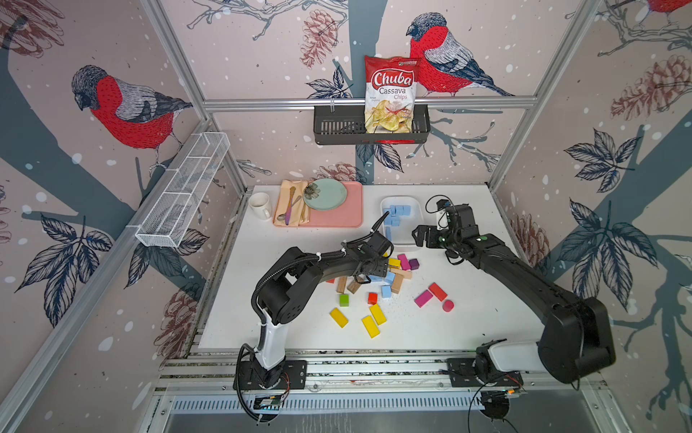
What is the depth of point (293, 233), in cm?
107.0
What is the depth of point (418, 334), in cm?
82.1
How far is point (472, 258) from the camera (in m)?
0.615
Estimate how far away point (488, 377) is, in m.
0.667
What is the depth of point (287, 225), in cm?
107.1
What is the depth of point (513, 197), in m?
1.122
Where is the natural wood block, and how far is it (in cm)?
(398, 282), 91.1 cm
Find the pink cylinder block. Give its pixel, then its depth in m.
(448, 305), 0.859 m
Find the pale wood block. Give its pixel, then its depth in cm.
(406, 274), 93.6 cm
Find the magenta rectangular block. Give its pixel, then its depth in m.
(422, 299), 0.885 m
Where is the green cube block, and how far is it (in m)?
(344, 299), 0.879 m
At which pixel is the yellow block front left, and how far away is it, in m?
(342, 322), 0.837 m
